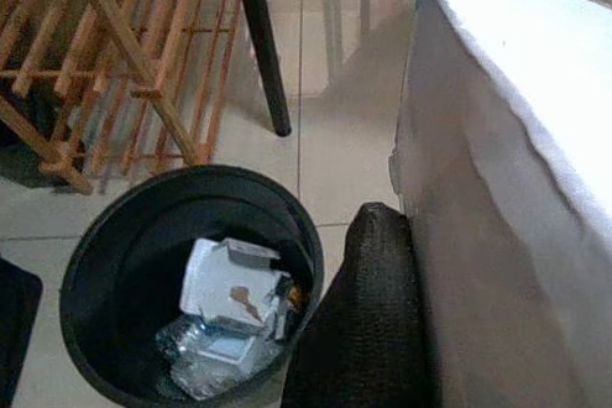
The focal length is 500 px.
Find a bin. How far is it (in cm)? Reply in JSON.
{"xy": [124, 276], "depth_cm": 53.3}
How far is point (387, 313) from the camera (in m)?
0.063
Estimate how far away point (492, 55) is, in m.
0.064
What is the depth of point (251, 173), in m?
0.510
